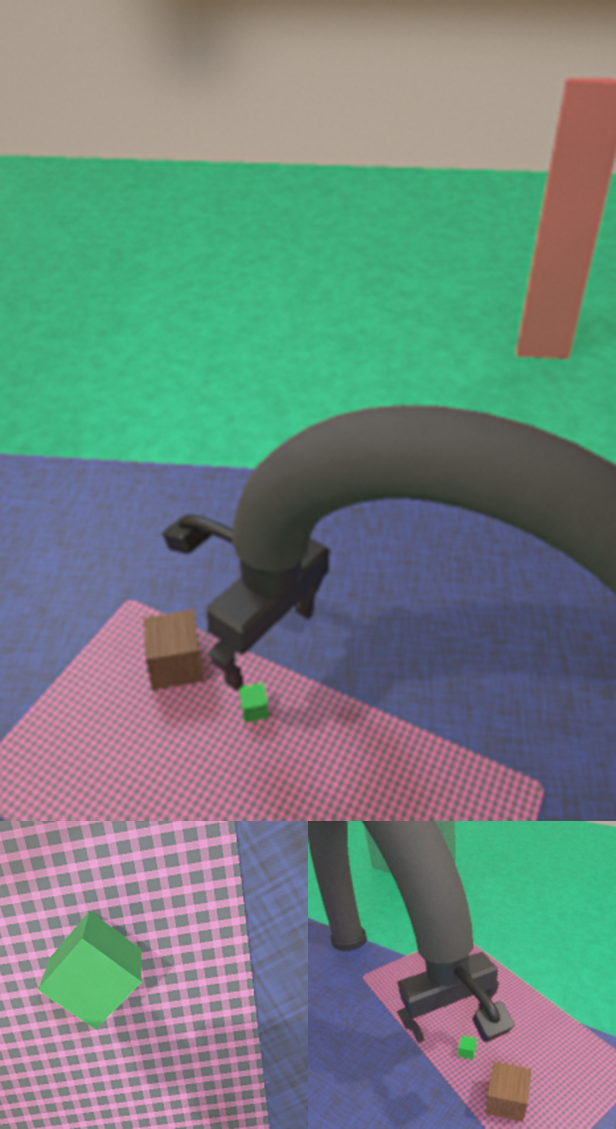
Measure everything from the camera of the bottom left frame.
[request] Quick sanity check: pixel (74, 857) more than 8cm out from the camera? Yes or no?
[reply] Yes
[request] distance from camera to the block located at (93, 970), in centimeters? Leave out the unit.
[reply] 18.4
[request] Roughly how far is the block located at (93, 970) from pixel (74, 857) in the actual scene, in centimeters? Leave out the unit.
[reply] 4.7
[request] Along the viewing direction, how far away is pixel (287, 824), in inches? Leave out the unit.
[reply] 7.5
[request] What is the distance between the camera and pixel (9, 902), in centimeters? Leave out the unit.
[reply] 19.9
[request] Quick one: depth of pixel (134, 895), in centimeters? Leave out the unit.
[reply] 19.9
